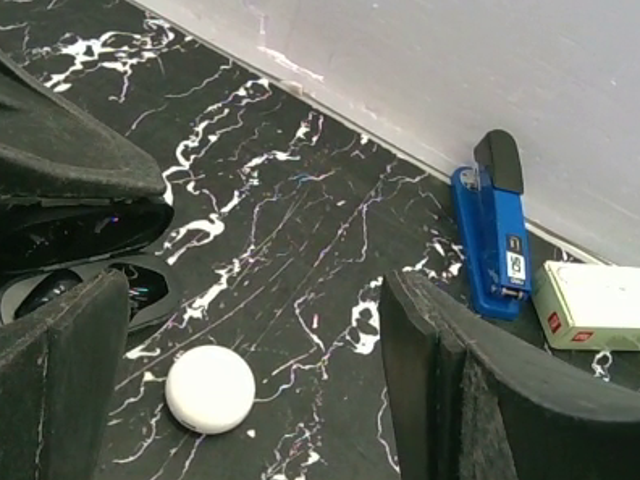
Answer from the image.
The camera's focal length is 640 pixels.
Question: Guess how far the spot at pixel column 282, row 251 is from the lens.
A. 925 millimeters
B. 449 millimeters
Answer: B

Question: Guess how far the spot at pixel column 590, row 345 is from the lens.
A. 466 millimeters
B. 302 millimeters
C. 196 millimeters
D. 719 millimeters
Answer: A

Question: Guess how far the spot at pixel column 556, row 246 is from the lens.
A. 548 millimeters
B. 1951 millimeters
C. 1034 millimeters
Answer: A

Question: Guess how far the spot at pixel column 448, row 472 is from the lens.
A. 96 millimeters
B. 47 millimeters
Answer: A

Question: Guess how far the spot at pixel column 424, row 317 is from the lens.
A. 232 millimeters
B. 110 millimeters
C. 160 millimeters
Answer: B

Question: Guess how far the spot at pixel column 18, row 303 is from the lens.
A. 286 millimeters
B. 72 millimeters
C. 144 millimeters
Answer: C

